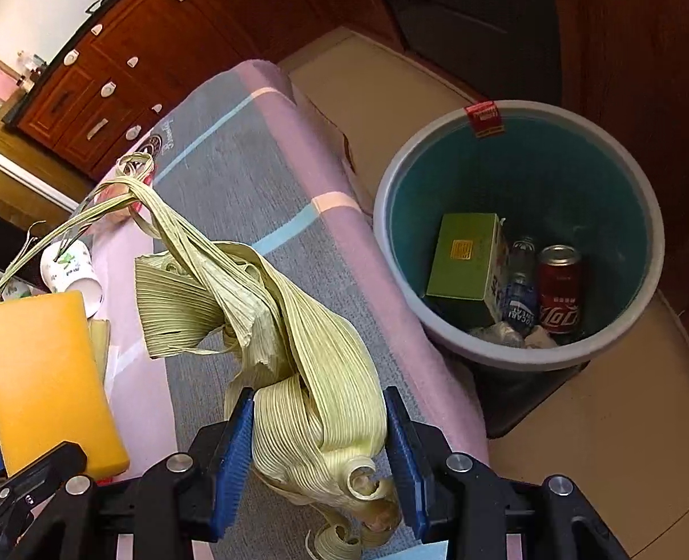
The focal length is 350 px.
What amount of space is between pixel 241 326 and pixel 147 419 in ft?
0.653

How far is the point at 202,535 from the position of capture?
0.054 metres

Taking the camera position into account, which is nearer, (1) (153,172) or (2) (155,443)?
(2) (155,443)

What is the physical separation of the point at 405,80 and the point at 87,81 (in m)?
1.157

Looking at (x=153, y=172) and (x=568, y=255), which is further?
(x=153, y=172)

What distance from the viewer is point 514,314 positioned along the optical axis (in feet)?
1.236

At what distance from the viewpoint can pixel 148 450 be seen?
20.8 cm

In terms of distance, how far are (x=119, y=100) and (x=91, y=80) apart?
0.161 metres

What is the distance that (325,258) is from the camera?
21.0 cm

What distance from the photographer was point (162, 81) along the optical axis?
1.077 metres

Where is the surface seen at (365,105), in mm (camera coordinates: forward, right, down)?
(1006, 71, -548)

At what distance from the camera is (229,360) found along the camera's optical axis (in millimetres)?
210

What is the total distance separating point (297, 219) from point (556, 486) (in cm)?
21.1

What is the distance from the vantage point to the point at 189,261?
92mm

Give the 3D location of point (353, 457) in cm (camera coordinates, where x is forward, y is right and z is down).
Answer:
(8.8, 0.3, 4.8)

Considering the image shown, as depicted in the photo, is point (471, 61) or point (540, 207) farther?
point (471, 61)

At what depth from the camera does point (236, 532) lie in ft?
0.521
